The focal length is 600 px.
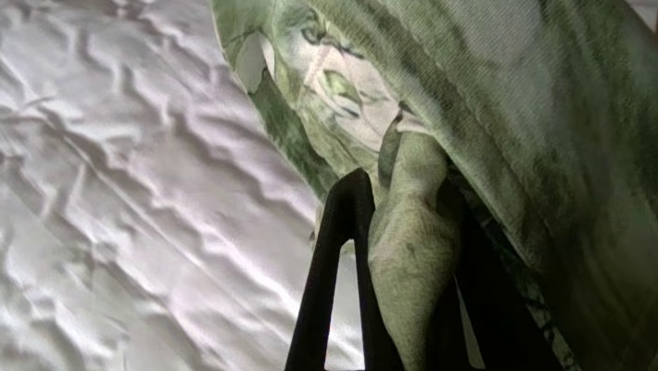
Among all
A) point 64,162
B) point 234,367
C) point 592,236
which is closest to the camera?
point 592,236

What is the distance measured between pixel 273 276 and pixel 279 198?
6.6 centimetres

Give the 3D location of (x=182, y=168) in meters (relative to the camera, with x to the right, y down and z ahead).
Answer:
(-0.125, -0.013, 0.516)

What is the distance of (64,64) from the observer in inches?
22.99

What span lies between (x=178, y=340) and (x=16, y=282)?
0.146 metres

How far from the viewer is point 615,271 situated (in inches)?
4.30

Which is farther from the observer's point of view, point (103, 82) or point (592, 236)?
point (103, 82)

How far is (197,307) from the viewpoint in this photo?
0.457m

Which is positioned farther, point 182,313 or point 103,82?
point 103,82

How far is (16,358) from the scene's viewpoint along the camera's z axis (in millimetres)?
450

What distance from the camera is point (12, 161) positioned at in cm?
53.9

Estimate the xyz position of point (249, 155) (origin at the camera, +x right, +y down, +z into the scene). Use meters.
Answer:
(-0.067, -0.024, 0.515)

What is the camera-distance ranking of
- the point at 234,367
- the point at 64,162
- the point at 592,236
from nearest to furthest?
the point at 592,236 → the point at 234,367 → the point at 64,162

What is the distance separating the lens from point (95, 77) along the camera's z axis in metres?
0.573

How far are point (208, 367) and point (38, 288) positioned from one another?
0.157 meters

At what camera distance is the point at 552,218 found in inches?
3.95

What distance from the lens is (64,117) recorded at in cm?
55.8

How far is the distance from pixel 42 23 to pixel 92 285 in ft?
0.954

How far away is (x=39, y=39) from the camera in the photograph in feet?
1.965

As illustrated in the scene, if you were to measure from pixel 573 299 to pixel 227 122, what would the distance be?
45.5cm

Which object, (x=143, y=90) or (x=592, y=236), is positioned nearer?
(x=592, y=236)

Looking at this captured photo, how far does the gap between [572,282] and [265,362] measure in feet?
1.161

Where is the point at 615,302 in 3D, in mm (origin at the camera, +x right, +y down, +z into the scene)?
(53, 22, 111)
